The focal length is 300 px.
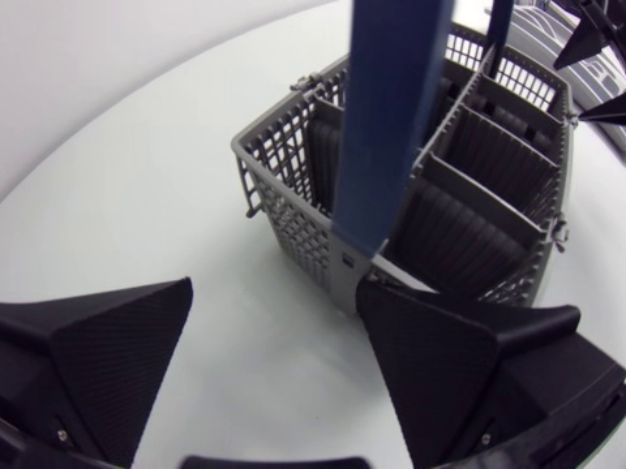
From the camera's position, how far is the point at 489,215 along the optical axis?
4.92 inches

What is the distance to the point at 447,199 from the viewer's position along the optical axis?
0.137m

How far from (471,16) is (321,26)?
35.1 cm

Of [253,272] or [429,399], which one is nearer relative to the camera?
[429,399]

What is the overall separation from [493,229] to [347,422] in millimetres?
150

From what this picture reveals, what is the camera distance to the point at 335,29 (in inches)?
15.69

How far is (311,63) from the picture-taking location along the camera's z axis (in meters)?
0.350

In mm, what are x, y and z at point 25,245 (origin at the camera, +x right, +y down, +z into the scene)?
(-373, 25, 251)

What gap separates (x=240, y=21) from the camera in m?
0.410

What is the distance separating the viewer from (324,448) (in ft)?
0.535

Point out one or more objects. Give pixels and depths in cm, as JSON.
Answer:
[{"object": "basket", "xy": [431, 196], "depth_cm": 14.1}]

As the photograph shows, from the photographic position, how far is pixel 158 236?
24.5 cm

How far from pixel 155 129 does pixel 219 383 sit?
301 millimetres

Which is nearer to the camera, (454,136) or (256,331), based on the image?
(454,136)

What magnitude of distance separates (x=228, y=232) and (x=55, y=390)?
0.211 meters

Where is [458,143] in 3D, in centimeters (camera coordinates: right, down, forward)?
(8.9, -5.2, 15.8)

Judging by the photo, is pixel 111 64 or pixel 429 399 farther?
pixel 111 64

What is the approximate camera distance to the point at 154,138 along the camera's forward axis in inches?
12.06
